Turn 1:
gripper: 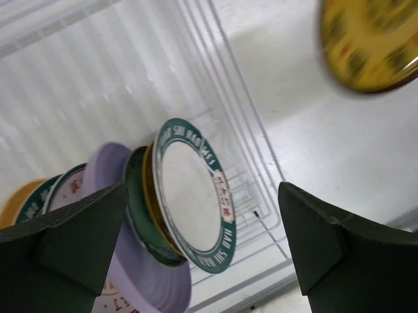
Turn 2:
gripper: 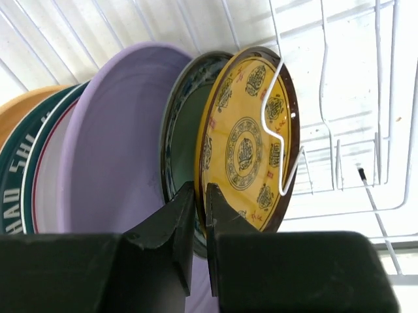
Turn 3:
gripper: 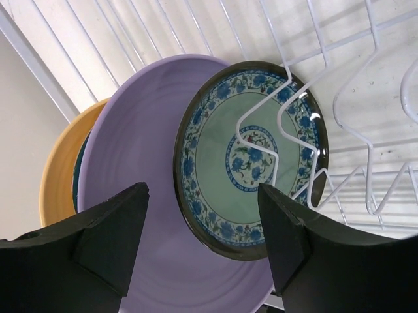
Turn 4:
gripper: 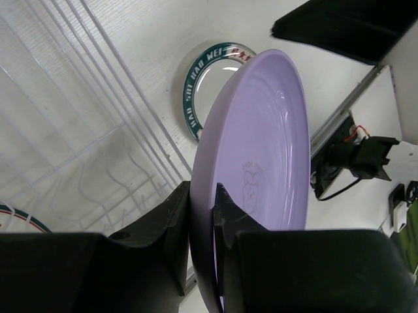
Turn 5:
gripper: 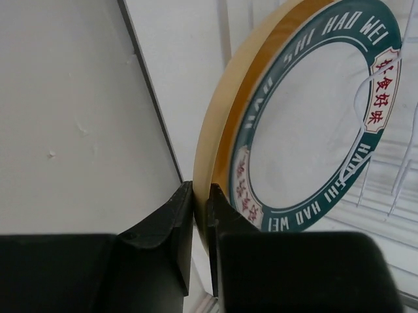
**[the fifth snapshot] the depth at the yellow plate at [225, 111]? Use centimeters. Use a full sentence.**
Relative to the camera, the yellow plate at [225, 111] sits at a depth of 11.9 centimetres.

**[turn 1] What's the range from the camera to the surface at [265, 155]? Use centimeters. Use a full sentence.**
In camera coordinates, the surface at [265, 155] has a depth of 39.6 centimetres.

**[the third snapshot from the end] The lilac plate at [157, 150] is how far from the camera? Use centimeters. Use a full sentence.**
The distance between the lens and the lilac plate at [157, 150] is 16.6 centimetres.

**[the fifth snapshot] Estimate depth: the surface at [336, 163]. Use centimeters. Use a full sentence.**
Seen from the camera, the surface at [336, 163] lies at a depth of 23.3 centimetres.

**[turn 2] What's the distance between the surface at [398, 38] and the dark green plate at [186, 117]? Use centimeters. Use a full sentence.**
In the real scene, the surface at [398, 38] and the dark green plate at [186, 117] are separated by 17.2 centimetres, point to point.

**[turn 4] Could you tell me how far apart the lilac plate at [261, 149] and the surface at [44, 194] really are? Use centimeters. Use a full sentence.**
The 3D distance between the lilac plate at [261, 149] and the surface at [44, 194] comes to 28.3 centimetres.

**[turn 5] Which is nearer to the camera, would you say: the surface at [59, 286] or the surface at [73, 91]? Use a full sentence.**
Of the surface at [59, 286] and the surface at [73, 91], the shallower in depth is the surface at [59, 286].

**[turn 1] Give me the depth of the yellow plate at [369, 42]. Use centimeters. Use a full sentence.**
The depth at the yellow plate at [369, 42] is 35.9 centimetres.

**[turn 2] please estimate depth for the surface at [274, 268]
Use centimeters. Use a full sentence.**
The surface at [274, 268] appears at a camera distance of 3.1 centimetres.

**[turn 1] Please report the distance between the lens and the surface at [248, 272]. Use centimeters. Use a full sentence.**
Seen from the camera, the surface at [248, 272] lies at a depth of 44.8 centimetres.

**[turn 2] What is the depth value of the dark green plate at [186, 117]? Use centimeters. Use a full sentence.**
Seen from the camera, the dark green plate at [186, 117] lies at a depth of 15.4 centimetres.

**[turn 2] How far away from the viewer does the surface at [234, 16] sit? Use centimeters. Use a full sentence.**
The camera is separated from the surface at [234, 16] by 19.7 centimetres.

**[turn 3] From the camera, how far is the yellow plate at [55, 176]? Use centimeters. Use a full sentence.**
The camera sees the yellow plate at [55, 176] at a depth of 19.9 centimetres.

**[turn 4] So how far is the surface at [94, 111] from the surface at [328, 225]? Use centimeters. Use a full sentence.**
As the crow flies, the surface at [94, 111] to the surface at [328, 225] is 64.3 centimetres.

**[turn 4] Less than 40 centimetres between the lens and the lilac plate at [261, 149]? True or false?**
True

